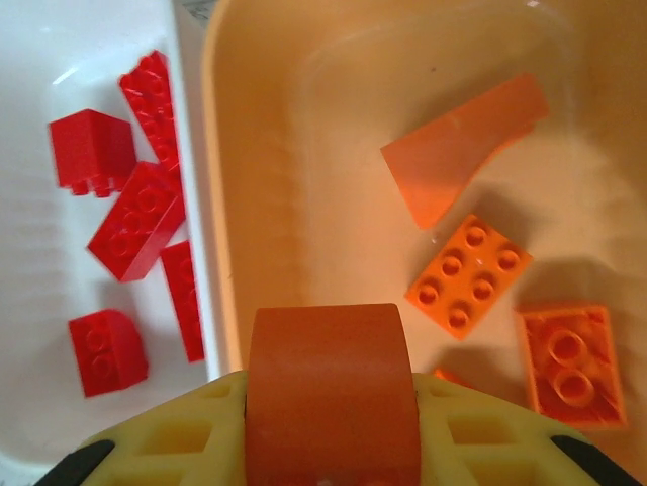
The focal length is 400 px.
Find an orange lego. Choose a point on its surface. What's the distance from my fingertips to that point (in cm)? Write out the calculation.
Where the fingertips would meet: at (331, 393), depth ≈ 9.3 cm
Orange lego: at (432, 162), depth ≈ 16.1 cm
Forward = object depth - fingertip depth = 16.1 - 9.3 = 6.8 cm
Right of the fingertips ≈ 4.2 cm
Down from the fingertips ≈ -6.8 cm
Total distance = sqrt(forward^2 + right^2 + down^2) = sqrt(6.8^2 + 4.2^2 + (-6.8)^2) = 10.5 cm
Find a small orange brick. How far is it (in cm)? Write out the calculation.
Location: (573, 380)
Edge pixels: (564, 304), (580, 428)
Span in pixels = sqrt((580 - 564)^2 + (428 - 304)^2) = 125 px
Physical span ≈ 5.0 cm
Distance = focal length * physical span / span in pixels = 400 * 5.0 / 125 = 16.0 cm
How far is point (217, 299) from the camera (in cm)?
15.9
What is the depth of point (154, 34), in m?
0.224
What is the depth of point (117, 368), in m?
0.225
